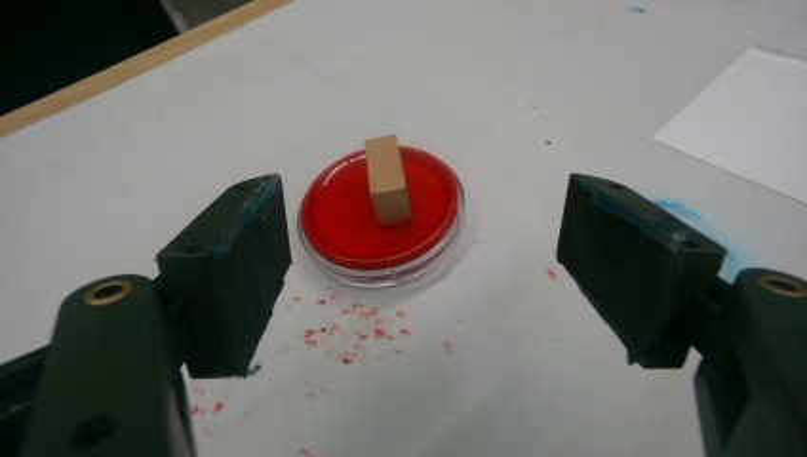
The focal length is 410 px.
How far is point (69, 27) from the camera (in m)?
1.400
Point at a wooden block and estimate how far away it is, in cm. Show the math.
Location: (385, 166)
Endpoints: (378, 137), (394, 224)
Size in the image = sqrt((394 - 378)^2 + (224 - 137)^2) = 88 px
Physical size ≈ 4.1 cm
Distance from the camera = focal length * physical size / size in the image = 410 * 4.1 / 88 = 19.1 cm
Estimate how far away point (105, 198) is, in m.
0.256
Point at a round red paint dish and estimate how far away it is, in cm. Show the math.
Location: (373, 256)
Endpoints: (299, 217), (463, 217)
Size in the image = 463 - 299 = 164 px
Physical size ≈ 7.7 cm
Distance from the camera = focal length * physical size / size in the image = 410 * 7.7 / 164 = 19.2 cm
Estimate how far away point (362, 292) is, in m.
0.185
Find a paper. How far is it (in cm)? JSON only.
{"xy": [741, 126], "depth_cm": 21.1}
